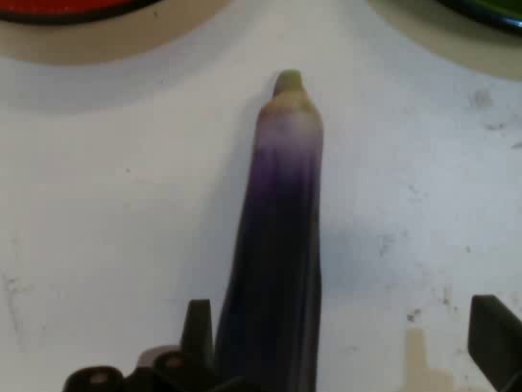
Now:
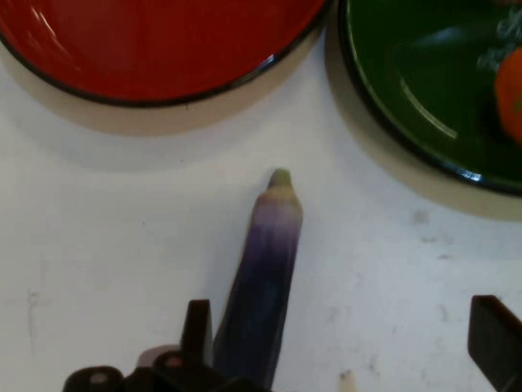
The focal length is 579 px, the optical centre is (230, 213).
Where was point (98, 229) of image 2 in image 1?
[73, 187]
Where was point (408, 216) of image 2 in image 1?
[464, 101]
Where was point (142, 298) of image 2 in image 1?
[142, 262]
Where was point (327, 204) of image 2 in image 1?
[356, 104]
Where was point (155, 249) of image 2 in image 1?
[148, 199]
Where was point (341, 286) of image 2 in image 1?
[389, 206]
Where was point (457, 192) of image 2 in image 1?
out of view
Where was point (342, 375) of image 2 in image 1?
[409, 317]
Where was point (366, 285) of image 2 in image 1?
[422, 200]
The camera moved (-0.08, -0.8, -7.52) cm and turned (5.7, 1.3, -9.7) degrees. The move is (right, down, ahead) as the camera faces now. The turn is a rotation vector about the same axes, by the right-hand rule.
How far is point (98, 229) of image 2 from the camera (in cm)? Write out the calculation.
Match in image 1: (73, 187)
Lens distortion: small
With the camera's turn undone = (73, 187) rotated by (-5.7, -1.3, 9.7) degrees = (61, 217)
Shift in x = 61 - 98 = -37 px
Pixels from centre = 61 - 230 = -169 px
Depth = (focal length * move right - pixels from centre * move ahead) / shift = (579 * (-0.08) - (-169) * (-7.52)) / (-37) = (-46.32 - 1270.88) / (-37) = -1317.2 / (-37) = 35.6 cm
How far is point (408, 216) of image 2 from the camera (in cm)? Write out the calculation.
Match in image 1: (464, 101)
Lens distortion: small
With the camera's turn undone = (464, 101) rotated by (-5.7, -1.3, 9.7) degrees = (457, 199)
Shift in x = 457 - 408 = 49 px
Pixels from centre = 457 - 230 = 227 px
Depth = (focal length * move right - pixels from centre * move ahead) / shift = (579 * (-0.08) - 227 * (-7.52)) / 49 = (-46.32 - (-1707.04)) / 49 = 1660.72 / 49 = 33.9 cm
